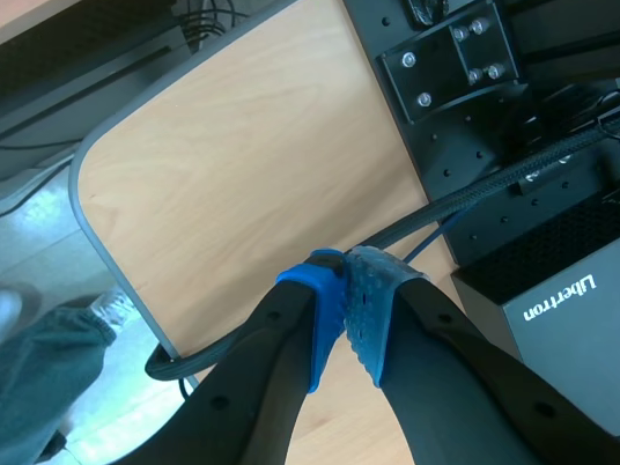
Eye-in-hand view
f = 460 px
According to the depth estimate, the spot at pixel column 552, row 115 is 325 millimetres from the camera.
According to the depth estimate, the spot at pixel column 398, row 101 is 333 millimetres from the camera.
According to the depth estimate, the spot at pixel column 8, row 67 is 441 millimetres from the camera.
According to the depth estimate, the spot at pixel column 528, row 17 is 260 millimetres from the camera.
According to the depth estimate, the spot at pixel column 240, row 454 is 59 millimetres from the camera.
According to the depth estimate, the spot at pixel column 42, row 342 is 888 millimetres from the camera.
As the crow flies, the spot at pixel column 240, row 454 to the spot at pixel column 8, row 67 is 512 millimetres.
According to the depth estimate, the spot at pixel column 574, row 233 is 344 millimetres from the camera.
